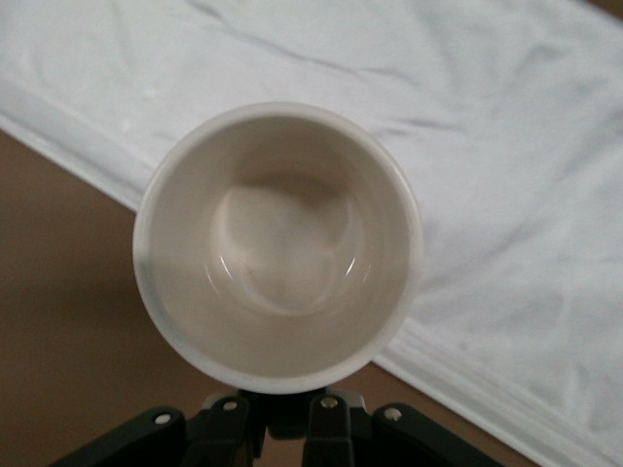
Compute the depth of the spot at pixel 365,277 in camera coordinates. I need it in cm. 17.0 centimetres
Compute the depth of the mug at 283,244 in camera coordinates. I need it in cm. 19.4 centimetres
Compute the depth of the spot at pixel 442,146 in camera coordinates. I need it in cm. 32.8 centimetres
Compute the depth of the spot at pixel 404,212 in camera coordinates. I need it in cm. 12.7 centimetres
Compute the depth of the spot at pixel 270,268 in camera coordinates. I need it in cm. 19.3 centimetres
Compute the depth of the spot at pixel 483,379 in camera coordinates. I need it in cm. 32.0 centimetres
